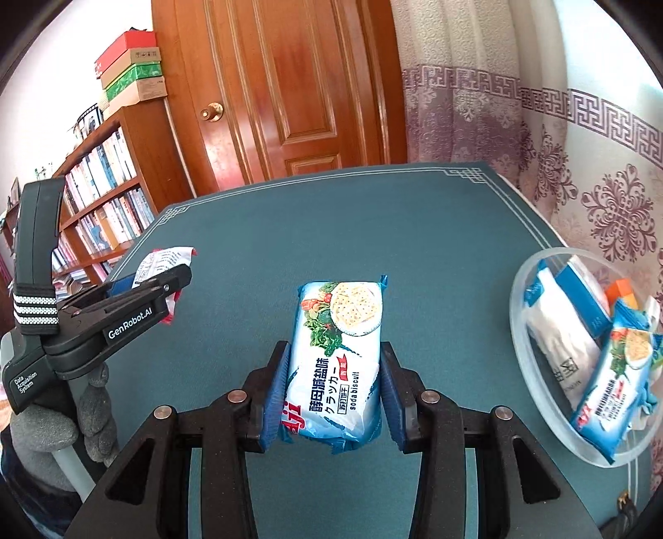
Query: Is the width of the blue biscuit pack above 6 cm?
Result: No
Query: depth from camera for the blue biscuit pack
Result: 10.3 cm
Query: Estimate how far from the lens the brown door is.
Result: 62.9 cm
